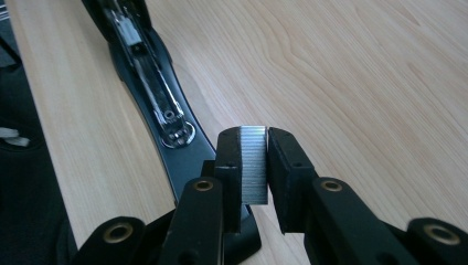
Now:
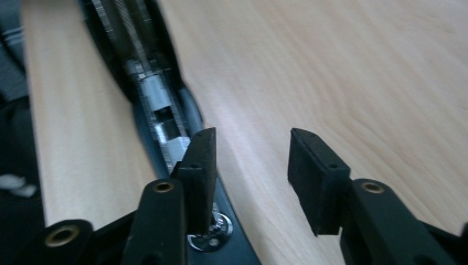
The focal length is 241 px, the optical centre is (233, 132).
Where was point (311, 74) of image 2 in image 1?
[262, 23]
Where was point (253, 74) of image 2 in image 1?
[213, 24]
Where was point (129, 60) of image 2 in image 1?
[106, 7]
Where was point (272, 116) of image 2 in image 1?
[228, 56]
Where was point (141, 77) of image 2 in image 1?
[117, 21]
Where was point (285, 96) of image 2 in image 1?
[239, 40]
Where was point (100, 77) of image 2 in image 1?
[81, 31]
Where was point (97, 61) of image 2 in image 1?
[76, 18]
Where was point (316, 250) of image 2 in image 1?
hidden
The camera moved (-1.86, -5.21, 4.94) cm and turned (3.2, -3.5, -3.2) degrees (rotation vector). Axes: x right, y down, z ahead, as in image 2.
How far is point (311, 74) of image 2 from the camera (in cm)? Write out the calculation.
In image 1: (262, 23)
Lens distortion: small
Corrected for the turn = (262, 23) rotated by (-3.2, 3.5, 3.2) degrees = (282, 40)
Shift in y = 40 - 74 = -34 px
Pixels from centre = 40 - 132 = -92 px
Depth = (focal length * move down - pixels from centre * move ahead) / shift = (241 * (-5.21) - (-92) * 4.94) / (-34) = (-1255.61 - (-454.48)) / (-34) = -801.13 / (-34) = 23.6 cm
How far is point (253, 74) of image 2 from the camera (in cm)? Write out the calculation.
In image 1: (213, 24)
Lens distortion: small
Corrected for the turn = (213, 24) rotated by (-3.2, 3.5, 3.2) degrees = (234, 40)
Shift in y = 40 - 74 = -34 px
Pixels from centre = 40 - 132 = -92 px
Depth = (focal length * move down - pixels from centre * move ahead) / shift = (241 * (-5.21) - (-92) * 4.94) / (-34) = (-1255.61 - (-454.48)) / (-34) = -801.13 / (-34) = 23.6 cm
